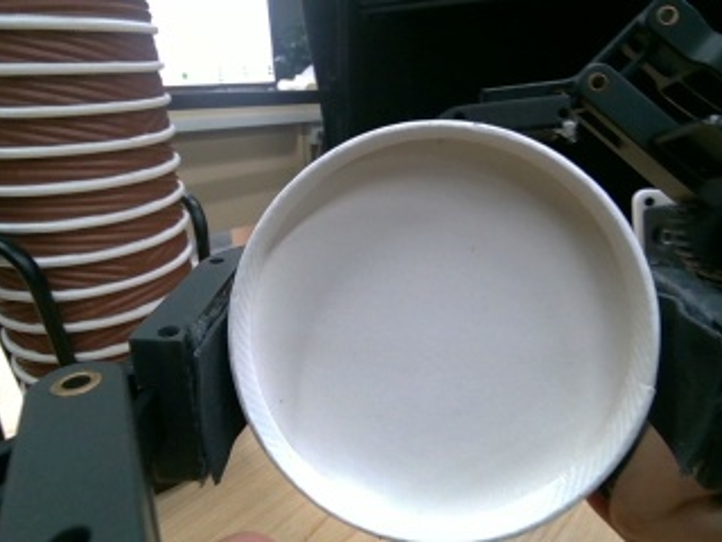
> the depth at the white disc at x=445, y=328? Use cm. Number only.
8.7
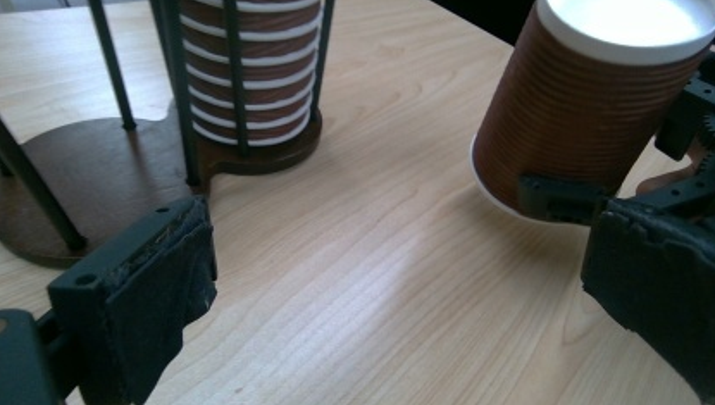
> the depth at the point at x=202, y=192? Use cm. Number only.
21.8
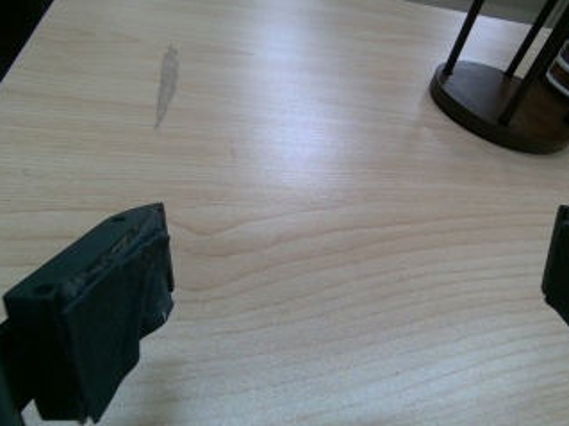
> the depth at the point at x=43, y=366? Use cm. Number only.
6.0
